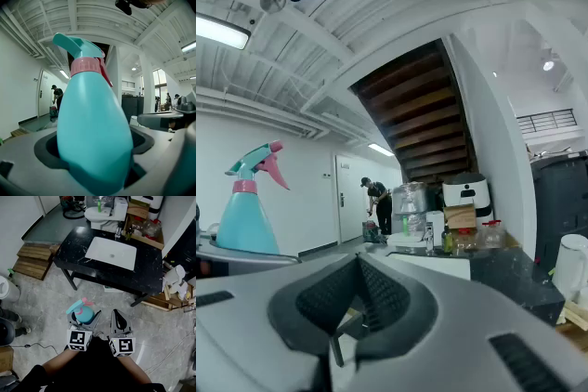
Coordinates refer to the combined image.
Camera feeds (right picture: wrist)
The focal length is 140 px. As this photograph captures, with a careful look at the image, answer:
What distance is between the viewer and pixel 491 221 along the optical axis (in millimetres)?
1237

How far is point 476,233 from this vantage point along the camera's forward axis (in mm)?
1292

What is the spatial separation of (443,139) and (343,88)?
1.711 meters

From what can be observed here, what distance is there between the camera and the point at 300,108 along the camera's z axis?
1.718 meters

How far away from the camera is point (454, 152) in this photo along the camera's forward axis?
238.5 centimetres

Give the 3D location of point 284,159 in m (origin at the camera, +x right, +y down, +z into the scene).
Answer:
(-1.767, -0.602, 1.832)

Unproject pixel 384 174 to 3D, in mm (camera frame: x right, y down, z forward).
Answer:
(-223, -731, 4677)

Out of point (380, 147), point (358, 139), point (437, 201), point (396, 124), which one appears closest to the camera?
point (396, 124)

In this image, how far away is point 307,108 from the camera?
1.507 meters

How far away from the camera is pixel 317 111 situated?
1925 millimetres

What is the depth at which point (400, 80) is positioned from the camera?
150.9 centimetres

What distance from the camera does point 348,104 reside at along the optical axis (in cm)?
175.7

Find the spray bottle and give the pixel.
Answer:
[246, 216]

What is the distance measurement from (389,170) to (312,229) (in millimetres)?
3429

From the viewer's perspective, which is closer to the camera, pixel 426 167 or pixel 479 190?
pixel 479 190

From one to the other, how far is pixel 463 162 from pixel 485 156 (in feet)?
2.615

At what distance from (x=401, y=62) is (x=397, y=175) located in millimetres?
4288

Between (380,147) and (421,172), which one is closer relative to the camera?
(421,172)
